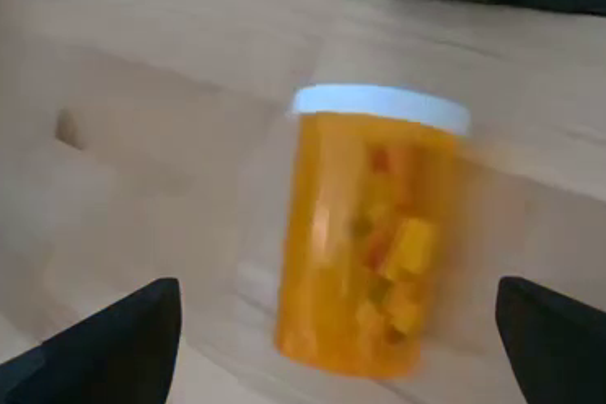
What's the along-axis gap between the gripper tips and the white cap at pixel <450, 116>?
3.9 cm
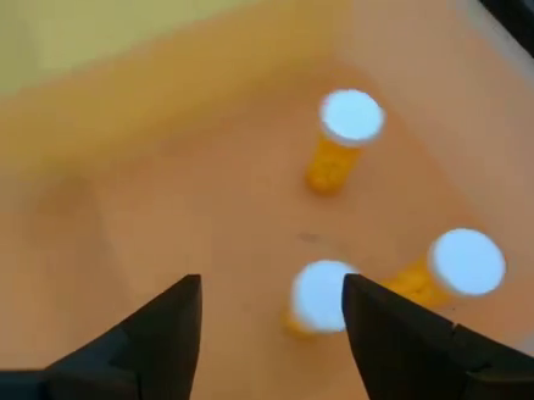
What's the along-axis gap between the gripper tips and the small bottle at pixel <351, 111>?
8.4 cm
